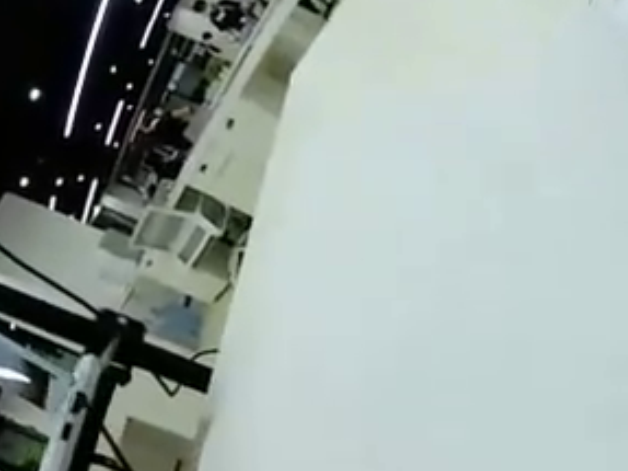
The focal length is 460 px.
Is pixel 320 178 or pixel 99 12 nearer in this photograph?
pixel 320 178

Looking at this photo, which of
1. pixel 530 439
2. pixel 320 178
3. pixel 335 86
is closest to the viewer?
pixel 530 439

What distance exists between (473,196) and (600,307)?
10.3 cm

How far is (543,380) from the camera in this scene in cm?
13.3

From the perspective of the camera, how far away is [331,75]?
63.3 centimetres

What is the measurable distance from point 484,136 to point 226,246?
10.148ft

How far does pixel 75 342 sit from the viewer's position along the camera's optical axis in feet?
1.541

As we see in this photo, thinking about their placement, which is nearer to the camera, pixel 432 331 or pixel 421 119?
pixel 432 331

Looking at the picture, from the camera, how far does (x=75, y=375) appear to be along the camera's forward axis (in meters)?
0.324

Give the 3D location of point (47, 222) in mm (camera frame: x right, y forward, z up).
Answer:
(-2655, 4149, 239)

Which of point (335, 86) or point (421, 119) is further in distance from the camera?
point (335, 86)

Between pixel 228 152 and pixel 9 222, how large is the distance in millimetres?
2940

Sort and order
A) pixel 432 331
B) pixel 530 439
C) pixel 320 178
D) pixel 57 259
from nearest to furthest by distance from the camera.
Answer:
pixel 530 439 → pixel 432 331 → pixel 320 178 → pixel 57 259

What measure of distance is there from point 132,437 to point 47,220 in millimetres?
3403

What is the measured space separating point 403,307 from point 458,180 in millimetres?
74

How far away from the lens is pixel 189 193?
3.100 metres

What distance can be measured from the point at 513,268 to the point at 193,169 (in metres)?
2.844

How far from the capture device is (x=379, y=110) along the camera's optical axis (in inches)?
15.89

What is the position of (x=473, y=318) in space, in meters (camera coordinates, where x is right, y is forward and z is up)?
(0.066, 0.181, -0.030)

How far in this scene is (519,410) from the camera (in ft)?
0.443

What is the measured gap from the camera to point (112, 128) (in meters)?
5.349

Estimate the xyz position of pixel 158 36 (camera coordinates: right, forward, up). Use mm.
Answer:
(-1770, 5294, 2622)

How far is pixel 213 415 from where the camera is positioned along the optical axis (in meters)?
0.412
